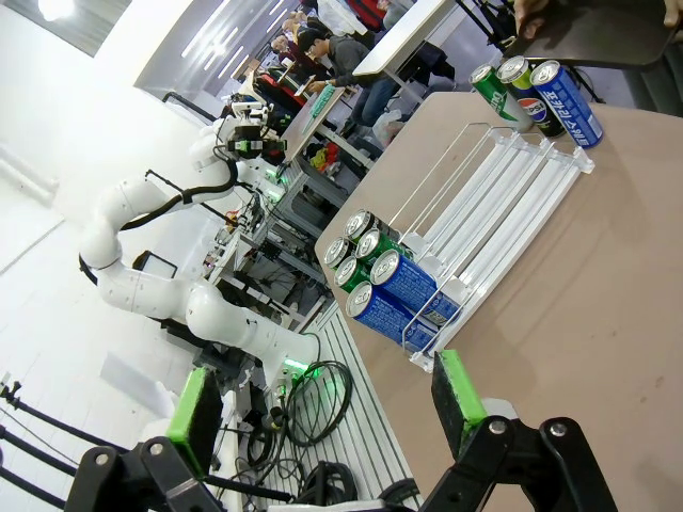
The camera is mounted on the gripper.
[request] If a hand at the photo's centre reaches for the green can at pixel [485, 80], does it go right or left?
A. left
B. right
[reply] B
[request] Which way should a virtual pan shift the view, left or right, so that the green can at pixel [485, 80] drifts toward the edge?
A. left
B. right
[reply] A
